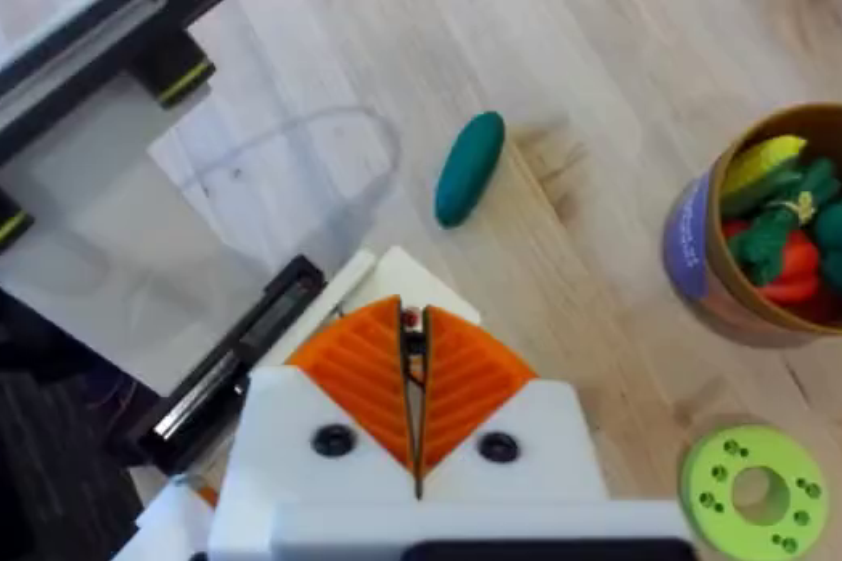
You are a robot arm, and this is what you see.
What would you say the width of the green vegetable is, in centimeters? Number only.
3.3
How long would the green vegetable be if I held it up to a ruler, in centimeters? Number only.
9.2
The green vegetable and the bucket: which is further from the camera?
green vegetable
